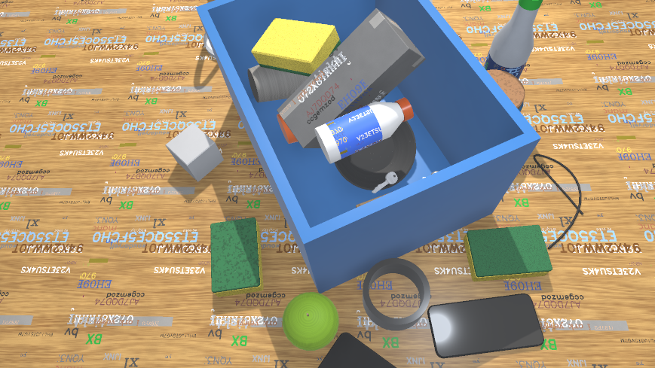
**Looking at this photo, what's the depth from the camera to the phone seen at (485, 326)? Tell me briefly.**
Maybe 25.3 inches.

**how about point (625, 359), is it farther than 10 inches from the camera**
yes

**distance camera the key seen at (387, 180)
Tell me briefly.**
Maybe 29.3 inches.

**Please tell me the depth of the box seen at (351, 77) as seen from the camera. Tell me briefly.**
Roughly 23.6 inches.

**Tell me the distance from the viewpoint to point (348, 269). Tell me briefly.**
About 25.3 inches from the camera.

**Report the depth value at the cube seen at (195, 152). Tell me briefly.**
About 29.3 inches.

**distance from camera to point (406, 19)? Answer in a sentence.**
It's roughly 27.7 inches from the lens.

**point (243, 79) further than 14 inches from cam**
yes

